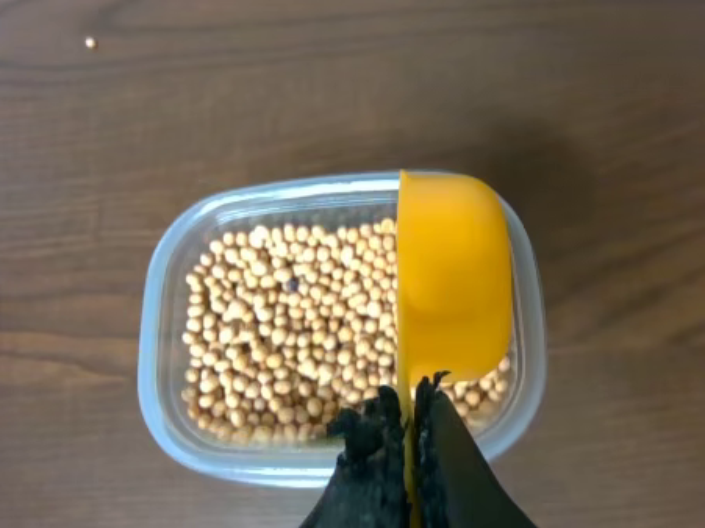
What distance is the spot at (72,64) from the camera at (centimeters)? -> 35.8
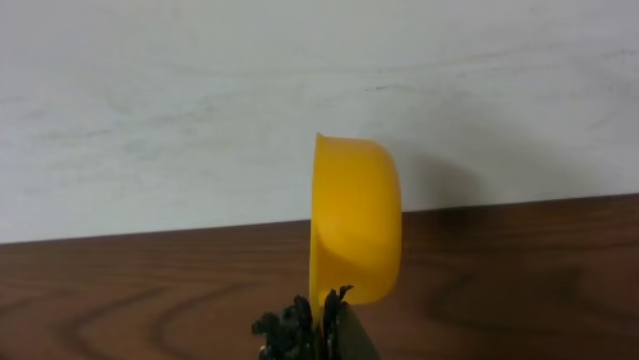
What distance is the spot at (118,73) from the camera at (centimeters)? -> 28.7
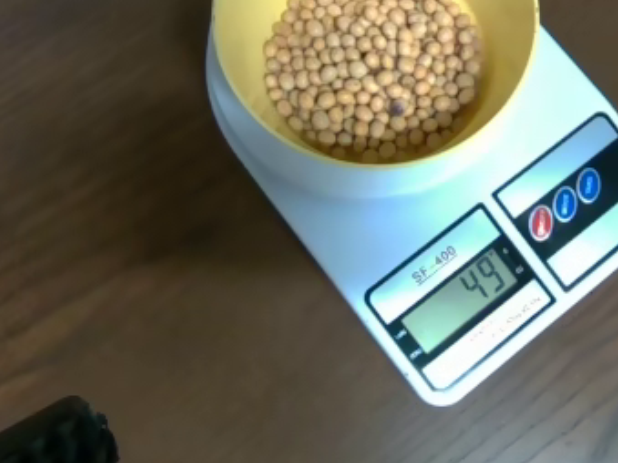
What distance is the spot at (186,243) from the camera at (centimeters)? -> 29.2
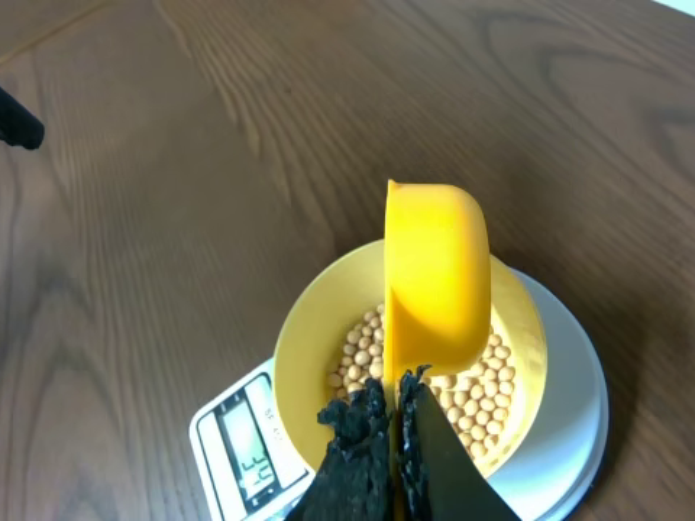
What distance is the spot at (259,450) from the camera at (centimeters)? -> 26.9
